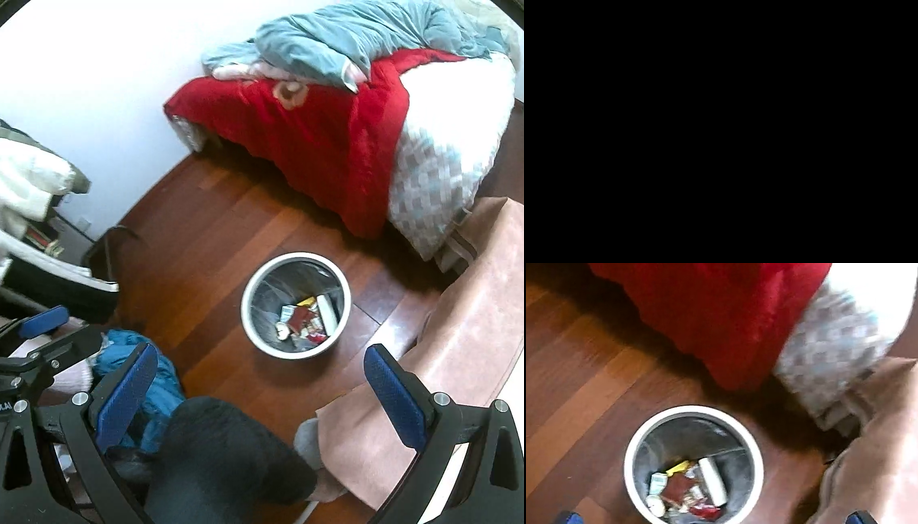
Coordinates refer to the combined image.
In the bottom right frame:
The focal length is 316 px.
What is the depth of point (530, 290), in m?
1.080
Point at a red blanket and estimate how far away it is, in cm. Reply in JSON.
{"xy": [690, 268], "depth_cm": 70.4}
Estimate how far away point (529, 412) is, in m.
0.833
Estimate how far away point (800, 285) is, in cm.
60.9
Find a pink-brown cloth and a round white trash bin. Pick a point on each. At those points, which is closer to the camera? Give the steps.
Pink-brown cloth: at (906, 463), depth ≈ 44.3 cm
Round white trash bin: at (633, 479), depth ≈ 53.1 cm
Depths: 44.3 < 53.1
Closer: pink-brown cloth
